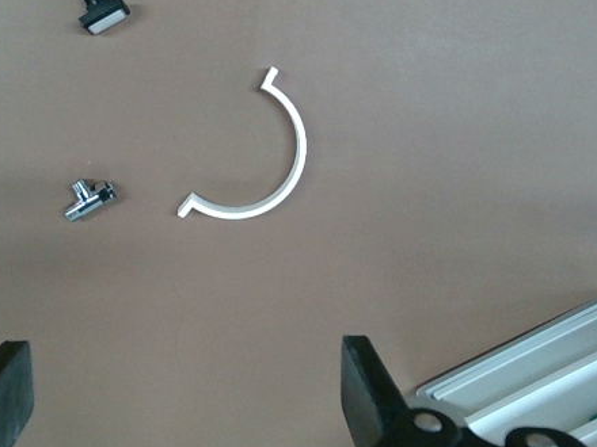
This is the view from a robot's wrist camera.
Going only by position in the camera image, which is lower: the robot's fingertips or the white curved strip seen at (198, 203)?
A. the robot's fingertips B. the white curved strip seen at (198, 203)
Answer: A.
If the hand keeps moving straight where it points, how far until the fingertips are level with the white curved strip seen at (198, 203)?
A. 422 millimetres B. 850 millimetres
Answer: A.
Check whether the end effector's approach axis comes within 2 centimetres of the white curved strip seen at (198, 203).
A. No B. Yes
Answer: A.
